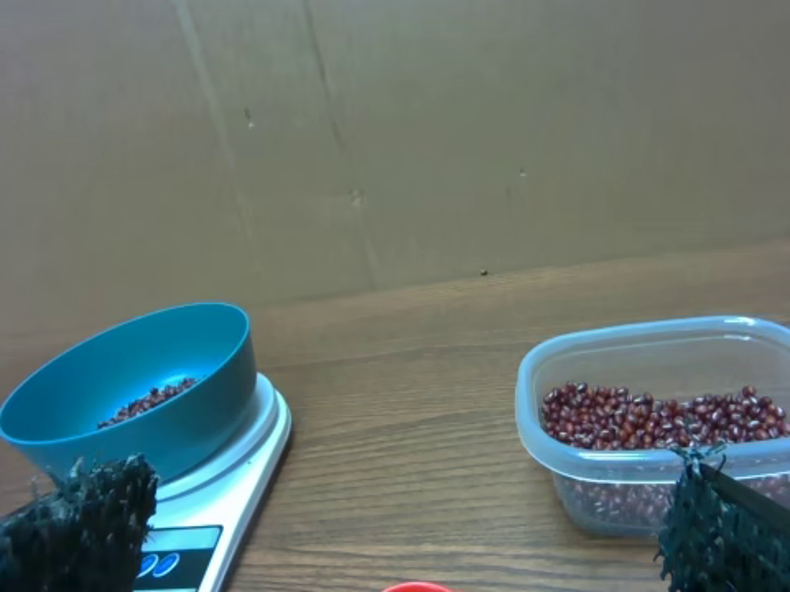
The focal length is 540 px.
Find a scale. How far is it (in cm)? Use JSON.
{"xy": [211, 500], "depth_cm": 34.6}
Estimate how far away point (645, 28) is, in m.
0.510
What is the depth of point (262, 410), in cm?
40.2
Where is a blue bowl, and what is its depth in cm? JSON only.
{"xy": [188, 339], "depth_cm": 44.9}
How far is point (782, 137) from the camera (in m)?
0.531
